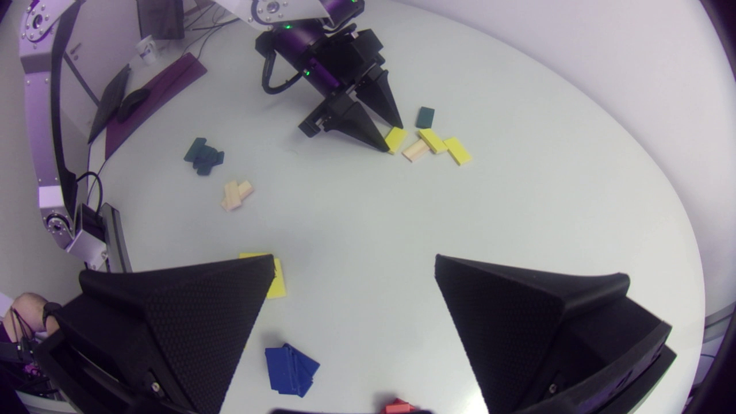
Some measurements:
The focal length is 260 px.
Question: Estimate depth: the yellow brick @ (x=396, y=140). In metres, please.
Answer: Close to 0.341 metres.

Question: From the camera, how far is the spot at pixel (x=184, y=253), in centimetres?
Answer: 28.6 centimetres, roughly.

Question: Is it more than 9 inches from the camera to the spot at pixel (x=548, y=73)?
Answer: Yep

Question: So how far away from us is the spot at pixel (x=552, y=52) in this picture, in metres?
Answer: Depth: 0.413 metres.

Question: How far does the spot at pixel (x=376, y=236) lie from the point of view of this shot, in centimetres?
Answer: Estimated at 28.3 centimetres.

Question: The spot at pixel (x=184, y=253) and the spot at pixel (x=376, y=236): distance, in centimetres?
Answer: Just about 24.9 centimetres.

